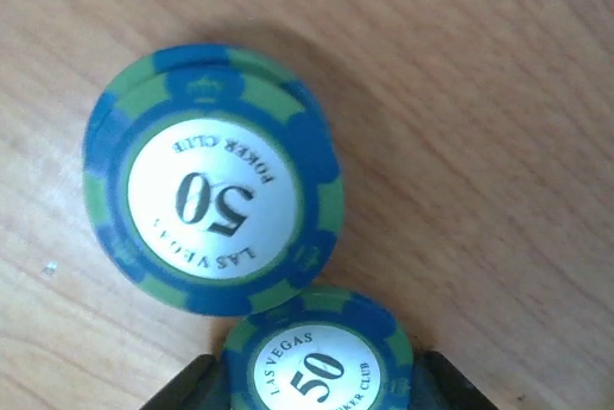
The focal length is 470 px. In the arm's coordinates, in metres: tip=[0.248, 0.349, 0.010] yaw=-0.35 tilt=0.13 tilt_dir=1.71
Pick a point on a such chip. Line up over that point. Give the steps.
Such chip: at (321, 364)
Spot straight below the gripper: (318, 377)
Offset right in the picture ≈ 0.001 m
Offset up in the picture ≈ 0.008 m
Picture right, in the arm's axes = (cos(yaw), sin(yaw)) = (cos(-0.35), sin(-0.35)) = (0.939, -0.343)
Picture up, in the arm's axes = (-sin(yaw), cos(yaw)) = (0.343, 0.939)
Move = offset right · picture right + offset up · picture up = 0.001 · (0.939, -0.343) + 0.008 · (0.343, 0.939) = (0.004, 0.007) m
New position = tip + move = (0.248, 0.349) + (0.004, 0.007) = (0.252, 0.356) m
Length of the move = √(0.004² + 0.007²) = 0.008 m
Lined up before moving (within 0.02 m)? 0.008 < 0.02, so yes
